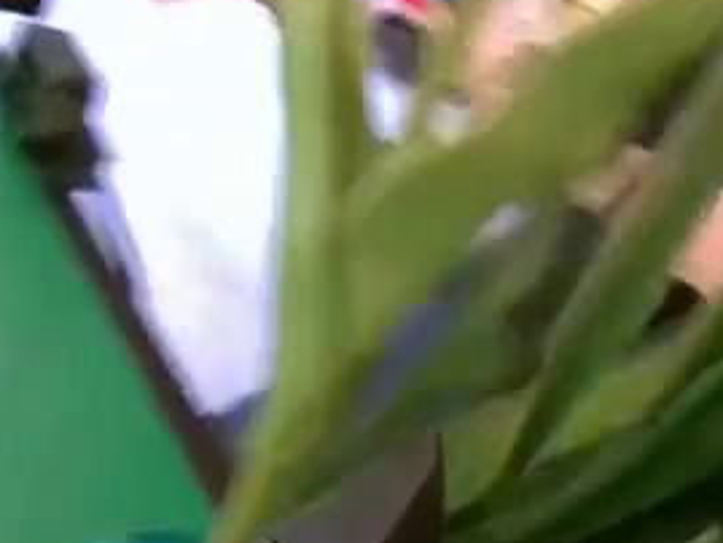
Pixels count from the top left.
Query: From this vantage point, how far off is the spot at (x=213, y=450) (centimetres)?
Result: 40.6 centimetres
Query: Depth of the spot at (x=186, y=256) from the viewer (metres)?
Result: 0.497 metres
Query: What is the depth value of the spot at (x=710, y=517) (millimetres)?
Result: 89 millimetres
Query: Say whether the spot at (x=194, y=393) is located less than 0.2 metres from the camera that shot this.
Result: No
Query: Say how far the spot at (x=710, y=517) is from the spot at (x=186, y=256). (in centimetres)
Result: 42.9 centimetres
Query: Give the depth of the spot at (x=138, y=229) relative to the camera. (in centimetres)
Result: 49.1 centimetres
